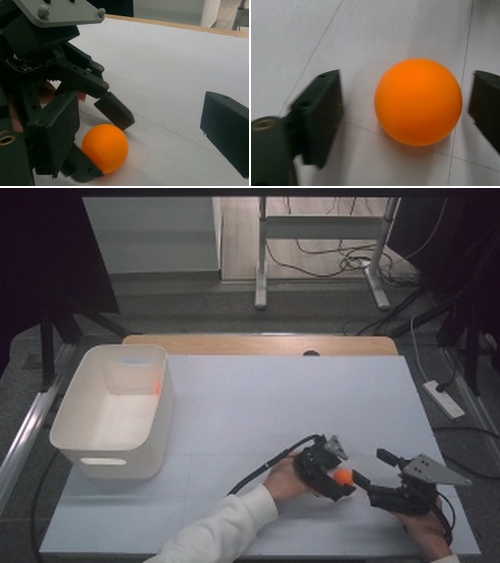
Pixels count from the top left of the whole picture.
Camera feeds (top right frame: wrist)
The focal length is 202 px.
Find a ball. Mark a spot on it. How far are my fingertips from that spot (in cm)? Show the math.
Where the fingertips would meet: at (402, 93), depth ≈ 10.8 cm
Ball: at (418, 102), depth ≈ 7.8 cm
Forward = object depth − fingertip depth = 7.8 − 10.8 = -3.0 cm
Right of the fingertips ≈ 0.5 cm
Down from the fingertips ≈ 0.5 cm
Total distance = √(forward² + right² + down²) = √((-3.0)² + 0.5² + 0.5²) = 3.1 cm
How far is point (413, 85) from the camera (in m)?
0.080
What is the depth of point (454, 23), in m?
0.149
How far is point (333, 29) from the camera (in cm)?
12.9
